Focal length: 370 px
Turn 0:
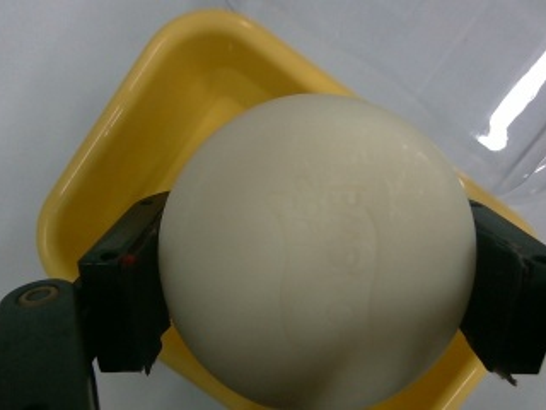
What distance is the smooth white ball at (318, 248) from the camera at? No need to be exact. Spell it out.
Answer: Sixty-six millimetres
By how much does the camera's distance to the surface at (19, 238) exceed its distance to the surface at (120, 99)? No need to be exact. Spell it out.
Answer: Forty-seven millimetres
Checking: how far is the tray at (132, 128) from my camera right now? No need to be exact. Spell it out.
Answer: One hundred six millimetres
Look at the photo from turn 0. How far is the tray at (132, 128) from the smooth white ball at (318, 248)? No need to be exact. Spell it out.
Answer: Seventy millimetres
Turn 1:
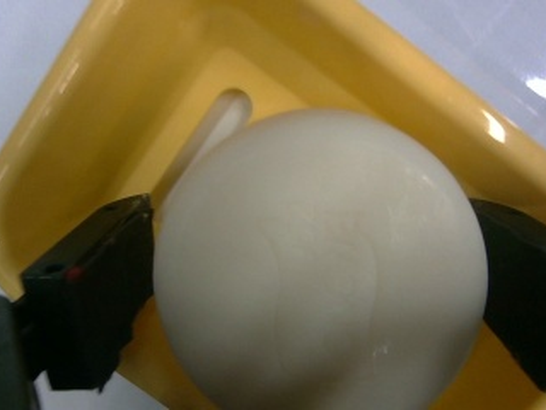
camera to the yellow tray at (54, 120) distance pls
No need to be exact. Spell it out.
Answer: Seventy-five millimetres
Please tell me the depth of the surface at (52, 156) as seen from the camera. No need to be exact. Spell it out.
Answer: Eighty-one millimetres
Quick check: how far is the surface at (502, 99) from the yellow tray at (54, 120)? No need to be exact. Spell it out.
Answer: One hundred seventeen millimetres
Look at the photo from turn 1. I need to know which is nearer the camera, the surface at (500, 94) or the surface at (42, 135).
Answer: The surface at (42, 135)
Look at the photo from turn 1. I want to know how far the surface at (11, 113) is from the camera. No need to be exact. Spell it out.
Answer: One hundred fifteen millimetres
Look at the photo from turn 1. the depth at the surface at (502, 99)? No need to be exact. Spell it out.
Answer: One hundred seven millimetres
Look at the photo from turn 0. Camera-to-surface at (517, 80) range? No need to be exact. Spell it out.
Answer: One hundred thirty-four millimetres
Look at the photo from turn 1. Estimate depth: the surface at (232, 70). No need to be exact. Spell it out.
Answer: One hundred four millimetres
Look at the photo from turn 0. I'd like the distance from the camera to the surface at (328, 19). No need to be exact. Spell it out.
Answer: One hundred thirty-three millimetres
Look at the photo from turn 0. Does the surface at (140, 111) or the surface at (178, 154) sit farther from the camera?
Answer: The surface at (178, 154)
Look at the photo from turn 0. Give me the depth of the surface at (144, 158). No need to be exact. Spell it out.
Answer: One hundred twenty millimetres
